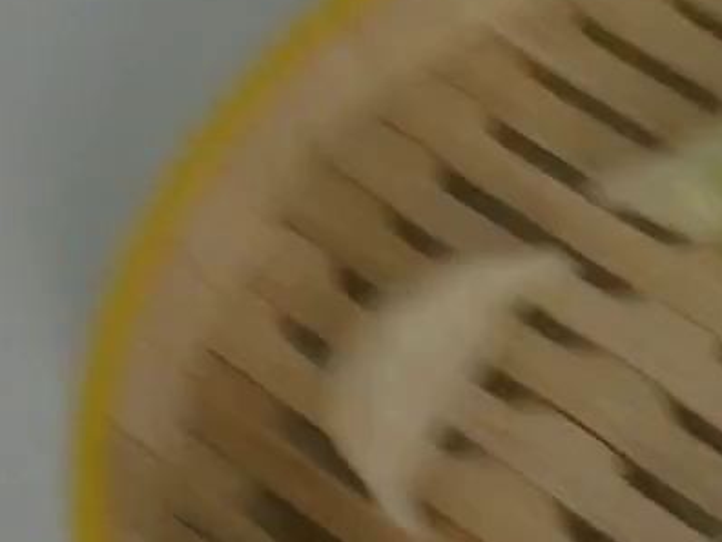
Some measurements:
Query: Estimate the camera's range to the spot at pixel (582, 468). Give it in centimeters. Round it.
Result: Its depth is about 29 centimeters.
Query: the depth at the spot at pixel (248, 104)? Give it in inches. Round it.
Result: Roughly 12 inches from the viewpoint.
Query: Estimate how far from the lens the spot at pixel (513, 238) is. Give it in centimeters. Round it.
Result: Depth: 32 centimeters.
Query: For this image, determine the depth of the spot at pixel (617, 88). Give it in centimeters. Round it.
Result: Around 32 centimeters.
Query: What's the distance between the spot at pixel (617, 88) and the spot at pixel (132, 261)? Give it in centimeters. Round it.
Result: Around 10 centimeters.
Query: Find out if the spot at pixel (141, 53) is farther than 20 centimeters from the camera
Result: Yes.
